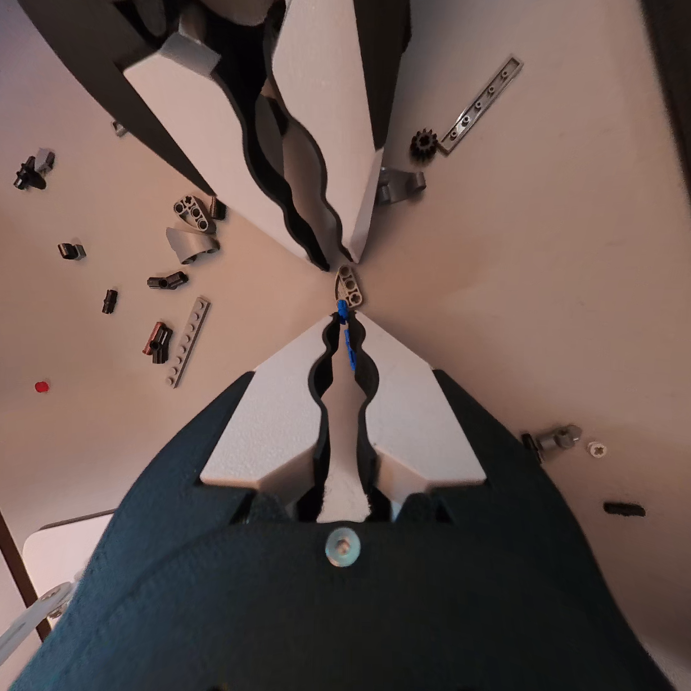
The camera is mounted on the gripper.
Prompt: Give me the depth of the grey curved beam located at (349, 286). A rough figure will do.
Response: 0.17m.

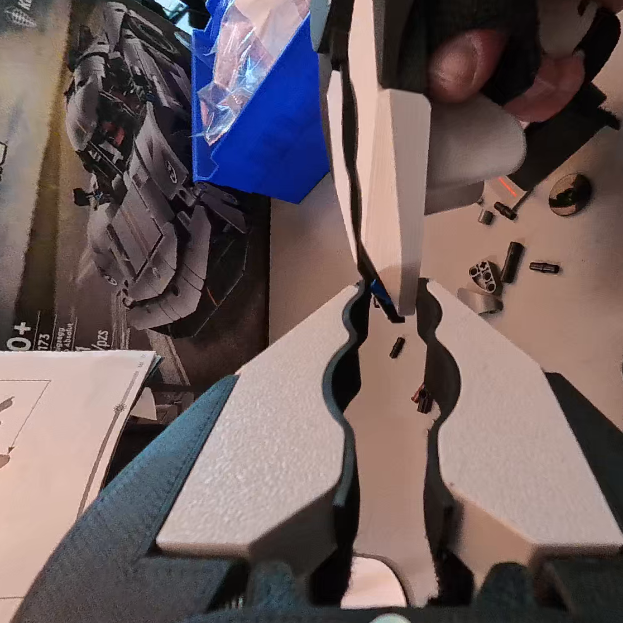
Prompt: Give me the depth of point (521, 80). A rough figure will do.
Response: 0.14m.

